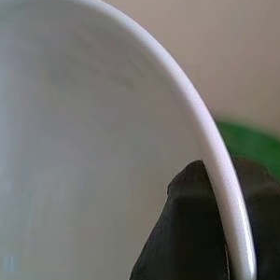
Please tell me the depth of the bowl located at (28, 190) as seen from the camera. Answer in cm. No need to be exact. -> Approx. 14 centimeters.
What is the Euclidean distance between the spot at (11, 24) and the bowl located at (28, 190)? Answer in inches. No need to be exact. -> Approx. 2 inches.
